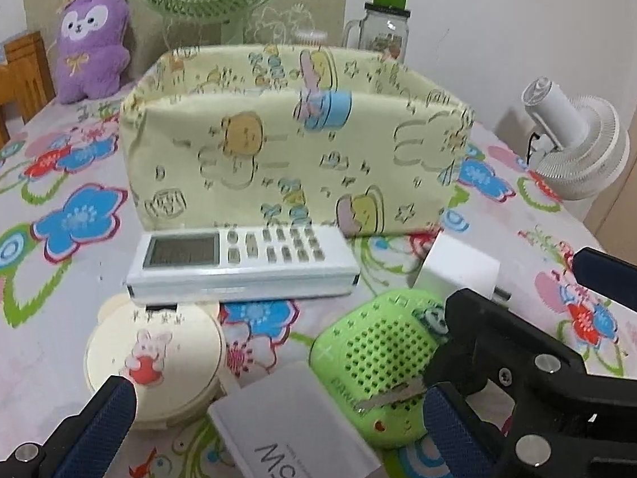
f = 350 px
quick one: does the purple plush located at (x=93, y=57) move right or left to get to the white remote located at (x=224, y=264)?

right

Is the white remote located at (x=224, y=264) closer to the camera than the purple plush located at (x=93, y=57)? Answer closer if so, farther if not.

closer

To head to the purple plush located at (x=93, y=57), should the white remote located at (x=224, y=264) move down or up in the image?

up

